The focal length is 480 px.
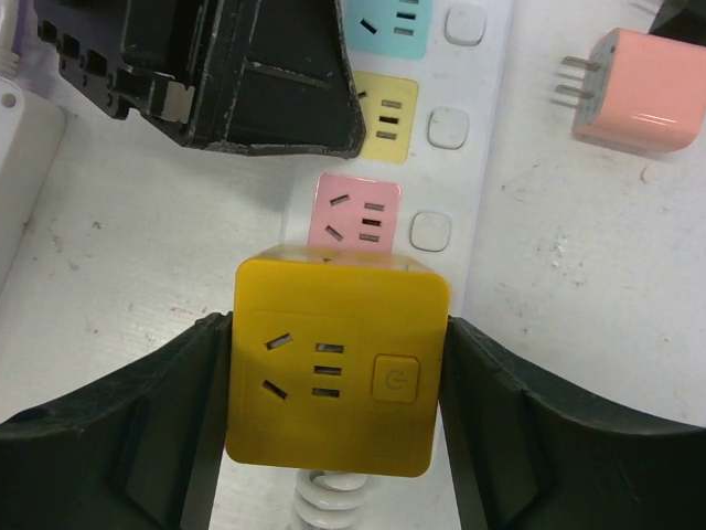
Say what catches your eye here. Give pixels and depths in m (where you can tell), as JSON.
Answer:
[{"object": "coiled white cord", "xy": [333, 500]}, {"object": "yellow cube plug", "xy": [337, 366], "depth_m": 0.131}, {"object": "white power strip", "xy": [461, 182], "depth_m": 0.195}, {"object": "loose pink cube adapter", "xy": [645, 89], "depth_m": 0.196}]

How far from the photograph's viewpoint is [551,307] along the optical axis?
8.94 inches

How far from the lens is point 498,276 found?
226 millimetres

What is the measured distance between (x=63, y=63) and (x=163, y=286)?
10.7 centimetres

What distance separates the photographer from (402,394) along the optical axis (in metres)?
0.132

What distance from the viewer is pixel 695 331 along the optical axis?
0.228 m

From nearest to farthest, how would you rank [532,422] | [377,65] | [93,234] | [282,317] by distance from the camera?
[532,422] < [282,317] < [377,65] < [93,234]

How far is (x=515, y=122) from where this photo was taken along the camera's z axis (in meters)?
0.223

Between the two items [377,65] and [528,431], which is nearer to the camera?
[528,431]

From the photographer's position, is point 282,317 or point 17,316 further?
point 17,316

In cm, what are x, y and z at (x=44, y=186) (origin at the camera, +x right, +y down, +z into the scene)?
(-14.6, -3.7, 22.1)

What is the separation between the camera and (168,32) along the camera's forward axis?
4.21 inches

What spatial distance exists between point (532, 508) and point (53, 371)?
0.752ft

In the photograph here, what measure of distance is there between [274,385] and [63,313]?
14.9 centimetres

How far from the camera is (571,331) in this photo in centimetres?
22.8

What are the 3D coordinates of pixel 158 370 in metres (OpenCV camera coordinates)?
(-0.039, 0.021, 0.095)

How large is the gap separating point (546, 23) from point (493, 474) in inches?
8.23

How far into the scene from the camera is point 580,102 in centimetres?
22.1
